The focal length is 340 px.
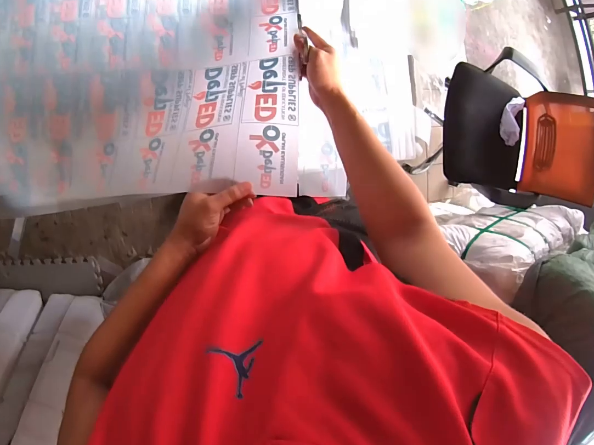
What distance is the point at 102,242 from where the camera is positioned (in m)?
1.29

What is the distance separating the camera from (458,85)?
119.6 cm

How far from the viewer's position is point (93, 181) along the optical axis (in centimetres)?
51.0

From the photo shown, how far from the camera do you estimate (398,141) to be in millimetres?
695

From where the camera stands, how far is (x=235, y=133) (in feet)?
1.54

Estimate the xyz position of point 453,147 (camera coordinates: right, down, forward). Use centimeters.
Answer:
(66.2, -28.3, 127.4)

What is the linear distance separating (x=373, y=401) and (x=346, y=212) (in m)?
0.41

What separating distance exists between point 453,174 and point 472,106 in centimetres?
29.5

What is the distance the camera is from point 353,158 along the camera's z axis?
0.46m

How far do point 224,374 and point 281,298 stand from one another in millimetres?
96

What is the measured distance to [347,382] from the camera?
0.20 metres

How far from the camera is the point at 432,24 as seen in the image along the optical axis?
1.32 metres

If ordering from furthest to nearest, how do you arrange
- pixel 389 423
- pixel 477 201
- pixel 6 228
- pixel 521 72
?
pixel 521 72
pixel 477 201
pixel 6 228
pixel 389 423

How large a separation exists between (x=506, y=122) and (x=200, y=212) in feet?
4.62

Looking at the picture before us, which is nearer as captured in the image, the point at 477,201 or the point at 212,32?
the point at 212,32

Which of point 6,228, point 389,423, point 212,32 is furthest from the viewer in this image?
point 6,228

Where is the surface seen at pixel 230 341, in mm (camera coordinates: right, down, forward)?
(-49, 97, 259)

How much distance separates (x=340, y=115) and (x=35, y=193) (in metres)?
0.56

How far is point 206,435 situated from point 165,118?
0.49m

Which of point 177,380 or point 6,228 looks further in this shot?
point 6,228

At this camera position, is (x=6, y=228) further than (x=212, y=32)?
Yes

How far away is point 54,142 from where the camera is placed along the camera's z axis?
0.49m

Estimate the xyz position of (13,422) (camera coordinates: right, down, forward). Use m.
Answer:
(-0.801, 0.665, 0.626)
